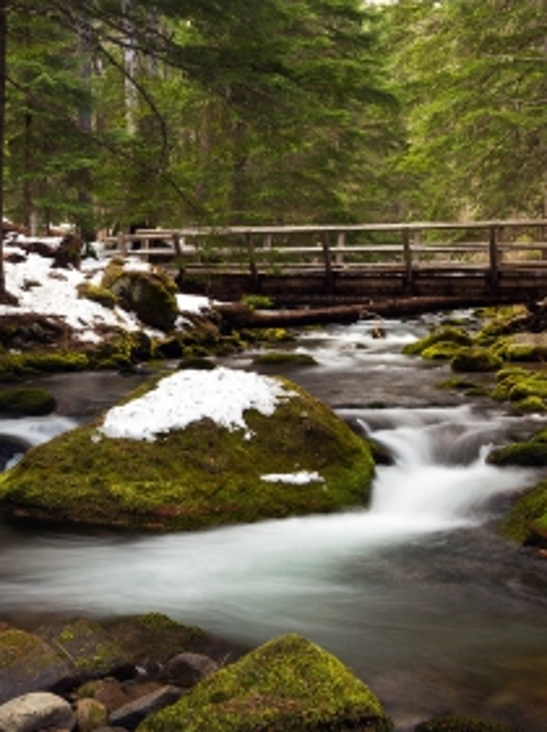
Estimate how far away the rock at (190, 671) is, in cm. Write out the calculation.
Edge pixels: (163, 668), (218, 668)
True size ≈ 26.7 cm
Apparent size = 218 - 163 = 55 px
Focal length ≈ 810 px
Distance from the camera = focal length × true size / apparent size = 810 × 26.7 / 55 = 393.2 cm
